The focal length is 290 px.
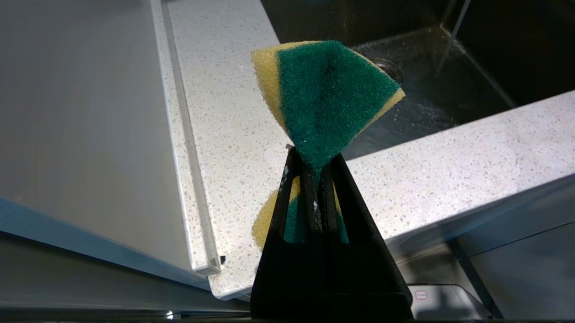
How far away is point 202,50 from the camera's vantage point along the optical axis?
45.8cm

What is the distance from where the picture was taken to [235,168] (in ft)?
1.154

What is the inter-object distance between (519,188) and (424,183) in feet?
0.326

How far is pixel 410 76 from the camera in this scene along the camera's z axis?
2.350ft

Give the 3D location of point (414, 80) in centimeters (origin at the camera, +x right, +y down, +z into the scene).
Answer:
(30.9, -20.9, 71.0)

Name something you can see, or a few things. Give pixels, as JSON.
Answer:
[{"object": "sponge", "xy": [327, 98]}]

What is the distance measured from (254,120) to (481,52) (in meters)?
0.638

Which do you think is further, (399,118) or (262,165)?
(399,118)

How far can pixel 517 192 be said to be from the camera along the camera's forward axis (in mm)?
312

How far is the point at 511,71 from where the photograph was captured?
642mm

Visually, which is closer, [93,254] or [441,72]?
[93,254]

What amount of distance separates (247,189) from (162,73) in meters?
0.193

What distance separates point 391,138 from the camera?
1.984 ft

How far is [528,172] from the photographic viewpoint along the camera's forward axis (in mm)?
321

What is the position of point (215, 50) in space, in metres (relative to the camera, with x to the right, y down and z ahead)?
(-0.114, -0.181, 0.456)

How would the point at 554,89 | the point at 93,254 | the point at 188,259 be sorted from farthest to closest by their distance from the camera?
1. the point at 554,89
2. the point at 188,259
3. the point at 93,254

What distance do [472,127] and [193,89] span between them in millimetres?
368

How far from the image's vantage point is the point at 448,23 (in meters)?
0.753
